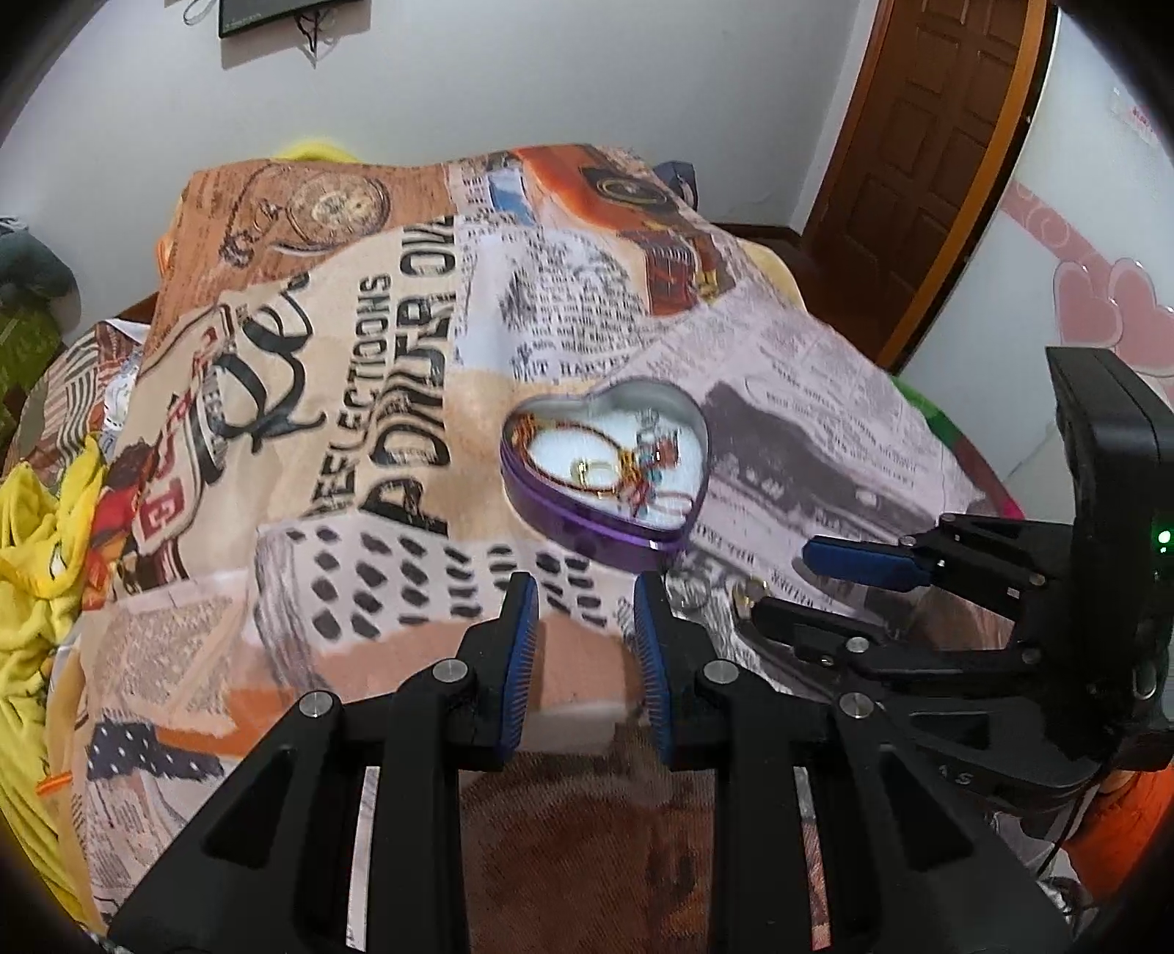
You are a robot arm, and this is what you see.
Input: need width of the purple heart-shaped tin
Output: Around 0.092 m
Input: Quick one: depth of the newspaper-print blanket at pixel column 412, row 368?
Output: Around 0.235 m
